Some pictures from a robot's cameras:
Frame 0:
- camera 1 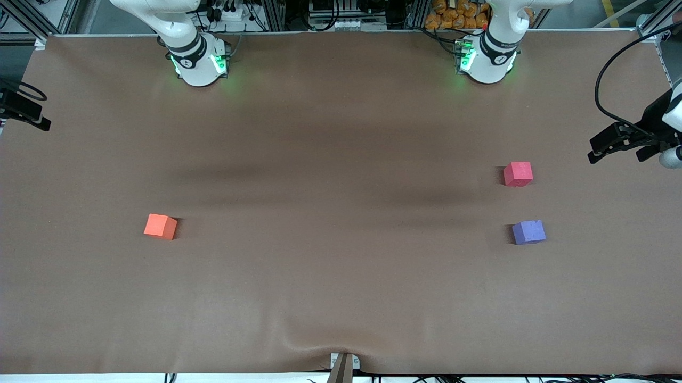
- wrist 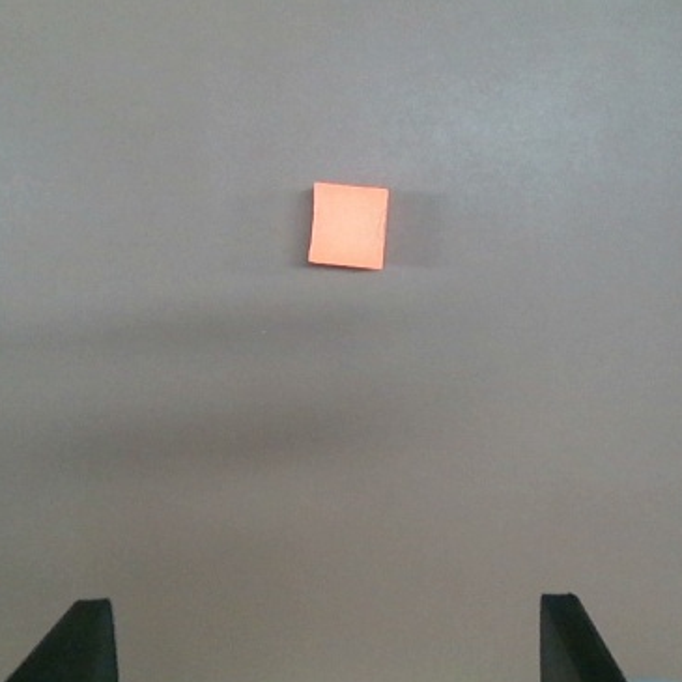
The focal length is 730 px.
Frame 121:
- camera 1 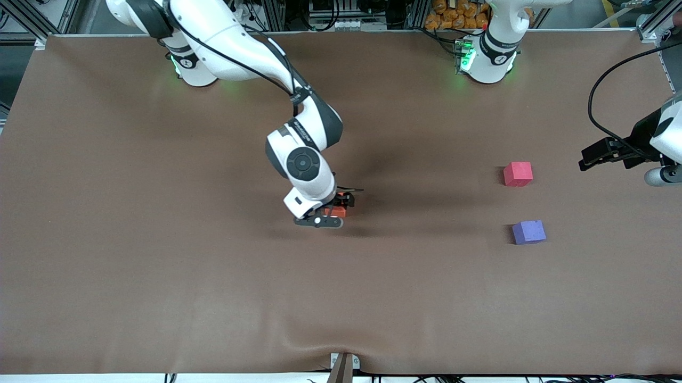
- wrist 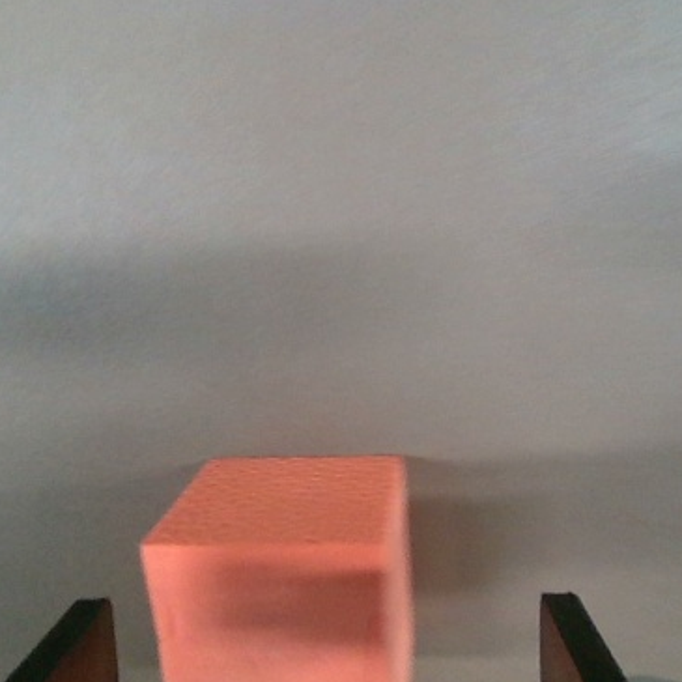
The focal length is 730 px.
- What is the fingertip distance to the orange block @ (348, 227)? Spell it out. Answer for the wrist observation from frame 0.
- forty-five centimetres
